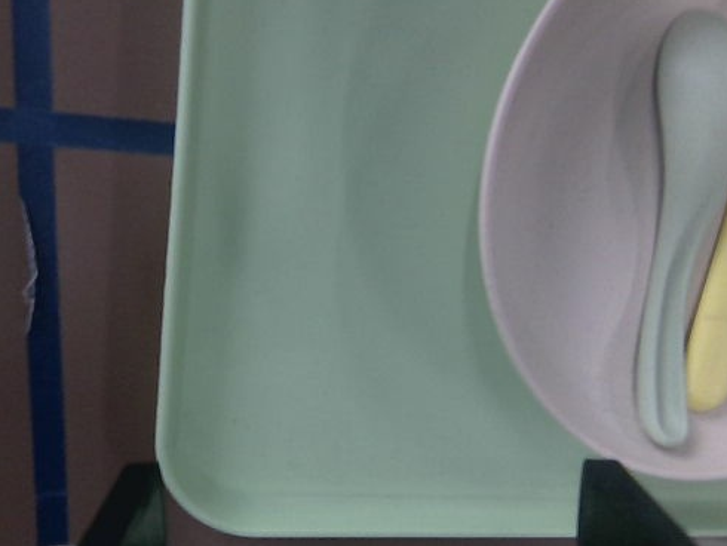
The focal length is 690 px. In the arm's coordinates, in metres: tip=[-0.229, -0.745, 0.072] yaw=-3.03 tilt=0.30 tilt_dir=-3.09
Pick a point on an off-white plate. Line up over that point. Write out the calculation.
Off-white plate: at (568, 196)
Going straight down, the gripper lands at: (293, 383)
Gap right in the image ~ 0.094 m
Gap up in the image ~ 0.058 m
Image right, in the arm's axes = (cos(yaw), sin(yaw)) = (cos(-3.03), sin(-3.03)) = (-0.994, -0.111)
Image up, in the arm's axes = (-sin(yaw), cos(yaw)) = (0.111, -0.994)
Move = gap right * image right + gap up * image up = 0.094 * (-0.994, -0.111) + 0.058 * (0.111, -0.994) = (-0.087, -0.068) m
Goal = tip + move = (-0.229, -0.745) + (-0.087, -0.068) = (-0.316, -0.813) m
Distance to move = sqrt((-0.087)**2 + (-0.068)**2) = 0.110 m
Already lined up (within 0.02 m)? 0.110 >= 0.02, so no
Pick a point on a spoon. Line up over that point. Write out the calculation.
Spoon: at (704, 66)
Going straight down, the gripper lands at: (293, 383)
Gap right in the image ~ 0.132 m
Gap up in the image ~ 0.099 m
Image right, in the arm's axes = (cos(yaw), sin(yaw)) = (cos(-3.03), sin(-3.03)) = (-0.994, -0.111)
Image up, in the arm's axes = (-sin(yaw), cos(yaw)) = (0.111, -0.994)
Move = gap right * image right + gap up * image up = 0.132 * (-0.994, -0.111) + 0.099 * (0.111, -0.994) = (-0.120, -0.113) m
Goal = tip + move = (-0.229, -0.745) + (-0.120, -0.113) = (-0.349, -0.858) m
Distance to move = sqrt((-0.120)**2 + (-0.113)**2) = 0.165 m
Already lined up (within 0.02 m)? 0.165 >= 0.02, so no
